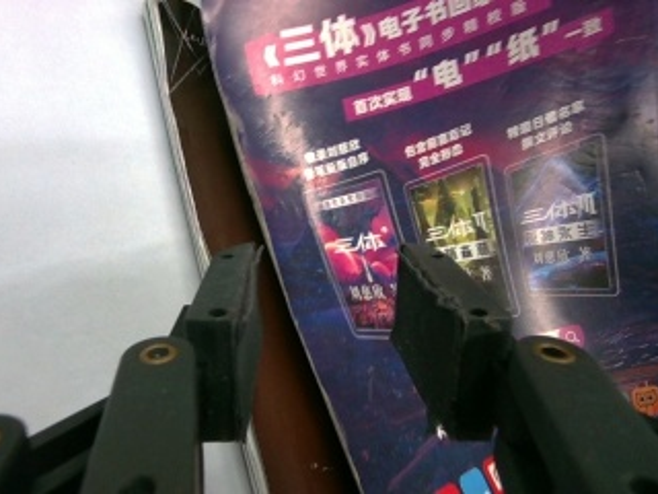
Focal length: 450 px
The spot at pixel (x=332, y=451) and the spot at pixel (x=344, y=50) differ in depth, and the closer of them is the spot at pixel (x=332, y=451).
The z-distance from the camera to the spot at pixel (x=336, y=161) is 17.0 centimeters.
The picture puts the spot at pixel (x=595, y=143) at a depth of 16.1 centimeters.
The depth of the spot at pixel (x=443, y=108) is 16.9 centimeters.
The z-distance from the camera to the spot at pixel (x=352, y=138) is 17.2 centimeters.
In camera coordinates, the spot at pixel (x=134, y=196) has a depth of 15.1 centimeters.
